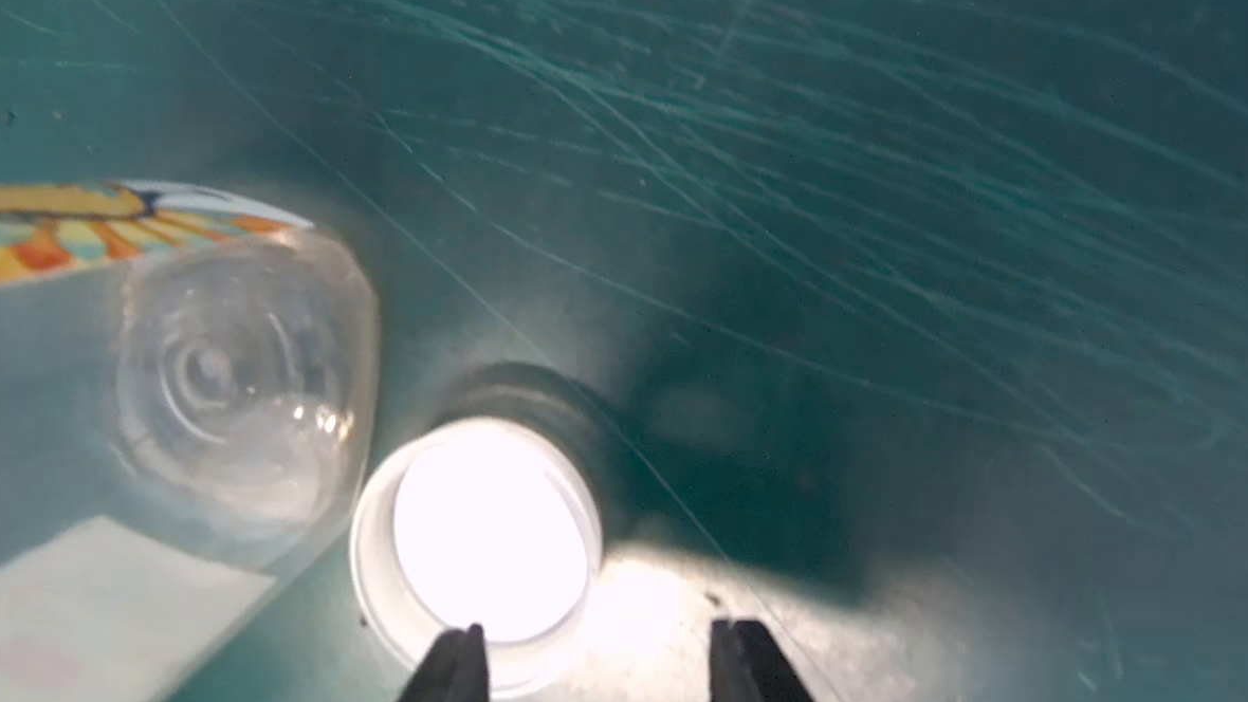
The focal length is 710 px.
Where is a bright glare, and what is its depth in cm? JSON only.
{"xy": [490, 547], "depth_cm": 12.4}
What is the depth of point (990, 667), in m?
0.111
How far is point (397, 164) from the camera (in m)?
0.122
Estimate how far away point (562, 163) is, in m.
0.116
